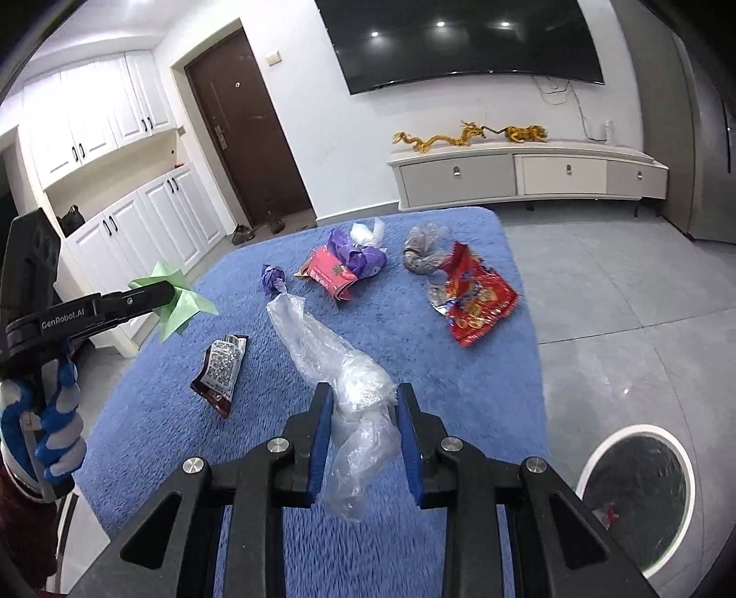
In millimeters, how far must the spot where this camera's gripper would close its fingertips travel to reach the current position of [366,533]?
95

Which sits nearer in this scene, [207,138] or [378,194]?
[378,194]

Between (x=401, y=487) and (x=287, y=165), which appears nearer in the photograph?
(x=401, y=487)

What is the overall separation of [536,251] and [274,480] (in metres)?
1.33

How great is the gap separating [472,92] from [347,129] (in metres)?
0.76

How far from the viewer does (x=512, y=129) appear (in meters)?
1.10

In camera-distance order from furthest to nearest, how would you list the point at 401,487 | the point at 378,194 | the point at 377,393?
the point at 378,194 > the point at 401,487 > the point at 377,393

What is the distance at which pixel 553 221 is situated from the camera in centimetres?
121.9

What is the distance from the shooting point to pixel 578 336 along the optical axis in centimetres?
69.6

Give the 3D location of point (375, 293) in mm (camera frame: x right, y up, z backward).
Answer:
(13, 30, -317)

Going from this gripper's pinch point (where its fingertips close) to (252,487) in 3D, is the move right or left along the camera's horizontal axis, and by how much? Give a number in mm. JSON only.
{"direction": "left", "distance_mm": 30}

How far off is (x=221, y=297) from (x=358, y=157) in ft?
4.65

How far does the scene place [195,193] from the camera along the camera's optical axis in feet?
6.59

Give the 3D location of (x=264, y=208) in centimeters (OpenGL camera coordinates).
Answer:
(-94.8, 106.5, -243.7)

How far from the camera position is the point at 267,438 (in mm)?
211

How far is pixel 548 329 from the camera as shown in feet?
2.49

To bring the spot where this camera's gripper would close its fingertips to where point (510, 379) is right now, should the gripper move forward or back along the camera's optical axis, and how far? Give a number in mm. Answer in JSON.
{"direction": "forward", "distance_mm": 59}

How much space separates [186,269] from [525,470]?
2464 mm

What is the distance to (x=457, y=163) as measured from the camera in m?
1.18

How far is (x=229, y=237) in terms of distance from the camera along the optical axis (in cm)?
242.1

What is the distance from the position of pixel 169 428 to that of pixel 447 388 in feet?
0.96

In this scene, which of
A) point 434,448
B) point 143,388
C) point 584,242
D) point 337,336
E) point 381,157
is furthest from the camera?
point 381,157

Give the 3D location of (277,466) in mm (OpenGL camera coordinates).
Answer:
(-25, -42, -71)

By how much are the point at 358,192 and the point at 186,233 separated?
148.2 centimetres

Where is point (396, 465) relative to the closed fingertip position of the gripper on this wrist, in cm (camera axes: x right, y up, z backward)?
(2.0, -6.0, -3.9)

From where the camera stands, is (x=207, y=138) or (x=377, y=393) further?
(x=207, y=138)

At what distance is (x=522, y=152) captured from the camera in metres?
1.06
